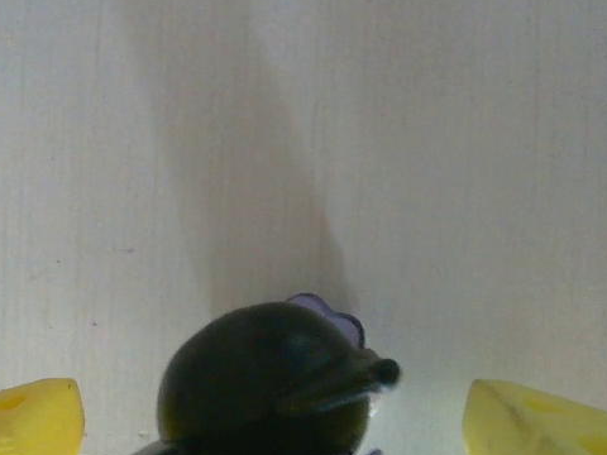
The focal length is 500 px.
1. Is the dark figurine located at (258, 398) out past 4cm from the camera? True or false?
True
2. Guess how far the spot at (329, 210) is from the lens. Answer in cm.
11.6cm or so.
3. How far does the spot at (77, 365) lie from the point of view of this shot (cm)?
Depth: 12.3cm.
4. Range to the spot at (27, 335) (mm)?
It's about 124mm away.
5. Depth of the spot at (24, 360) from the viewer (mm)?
Roughly 125mm.
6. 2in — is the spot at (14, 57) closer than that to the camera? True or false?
False
